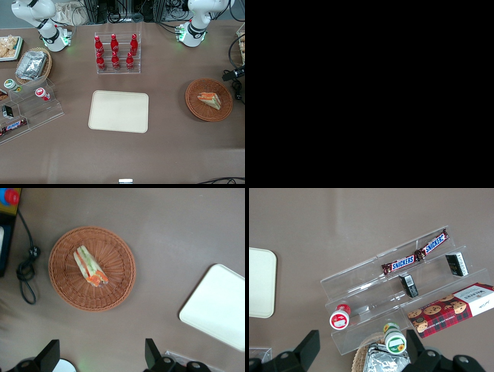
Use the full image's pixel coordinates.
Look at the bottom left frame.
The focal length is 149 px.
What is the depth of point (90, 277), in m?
0.449
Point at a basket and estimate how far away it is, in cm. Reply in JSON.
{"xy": [115, 291], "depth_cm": 55.5}
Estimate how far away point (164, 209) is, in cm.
51.0
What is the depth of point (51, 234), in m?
0.520
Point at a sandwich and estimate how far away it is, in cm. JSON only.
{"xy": [90, 266], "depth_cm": 45.2}
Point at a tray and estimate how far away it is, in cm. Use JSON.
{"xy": [218, 310], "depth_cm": 60.2}
